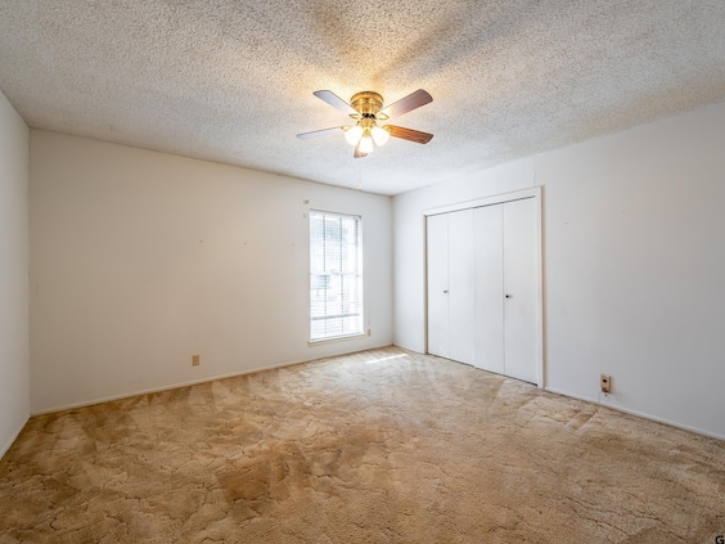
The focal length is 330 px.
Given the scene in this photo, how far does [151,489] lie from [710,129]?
4.54 metres

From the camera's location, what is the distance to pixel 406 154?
3472mm

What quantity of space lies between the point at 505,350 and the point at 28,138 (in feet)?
16.9

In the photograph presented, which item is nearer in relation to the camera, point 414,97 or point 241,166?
point 414,97

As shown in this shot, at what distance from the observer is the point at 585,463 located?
2.15 metres

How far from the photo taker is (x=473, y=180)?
4.16 metres

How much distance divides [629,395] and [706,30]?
105 inches

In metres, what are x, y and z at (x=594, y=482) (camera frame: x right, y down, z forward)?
(1.37, 1.25, 1.96)

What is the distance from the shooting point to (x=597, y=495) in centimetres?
185

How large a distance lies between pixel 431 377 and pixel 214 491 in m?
2.56

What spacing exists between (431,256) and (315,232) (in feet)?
5.61

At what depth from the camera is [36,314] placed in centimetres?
277

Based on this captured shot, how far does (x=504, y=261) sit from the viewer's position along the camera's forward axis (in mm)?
3861

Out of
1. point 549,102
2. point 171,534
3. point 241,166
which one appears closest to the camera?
point 171,534

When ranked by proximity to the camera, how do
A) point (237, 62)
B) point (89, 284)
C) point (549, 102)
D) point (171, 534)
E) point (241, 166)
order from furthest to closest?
point (241, 166) → point (89, 284) → point (549, 102) → point (237, 62) → point (171, 534)

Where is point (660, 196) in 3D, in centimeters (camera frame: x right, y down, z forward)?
(245, -63, 274)

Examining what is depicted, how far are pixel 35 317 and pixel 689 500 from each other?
4.78 m

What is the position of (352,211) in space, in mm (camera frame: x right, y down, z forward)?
(-150, -906, 4877)

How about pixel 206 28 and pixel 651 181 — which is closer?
pixel 206 28

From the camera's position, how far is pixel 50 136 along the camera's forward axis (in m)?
2.84

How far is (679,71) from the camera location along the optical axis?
2.08 metres

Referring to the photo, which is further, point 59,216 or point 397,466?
point 59,216

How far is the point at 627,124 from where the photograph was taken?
281 centimetres
